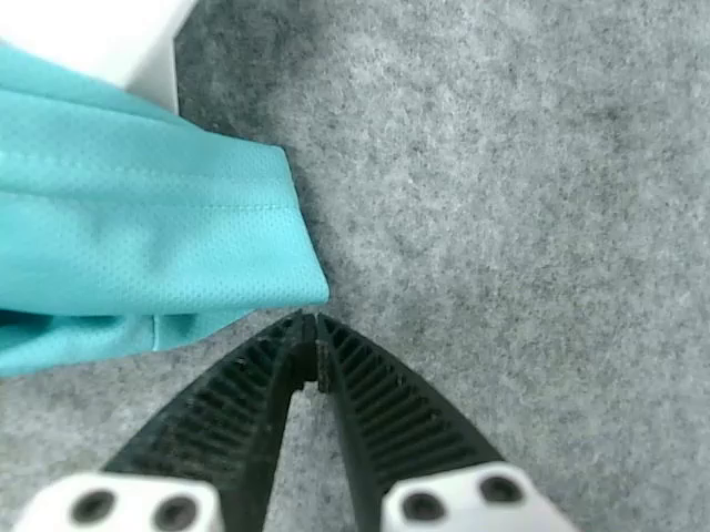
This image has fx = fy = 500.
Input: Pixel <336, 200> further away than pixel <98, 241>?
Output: yep
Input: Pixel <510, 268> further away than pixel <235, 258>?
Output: yep
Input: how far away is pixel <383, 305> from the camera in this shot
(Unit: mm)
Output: 141 millimetres
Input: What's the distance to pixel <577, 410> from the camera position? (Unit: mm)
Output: 146 millimetres
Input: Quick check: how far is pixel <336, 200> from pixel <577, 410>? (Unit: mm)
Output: 92 millimetres
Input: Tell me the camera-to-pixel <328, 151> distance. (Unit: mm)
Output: 141 millimetres
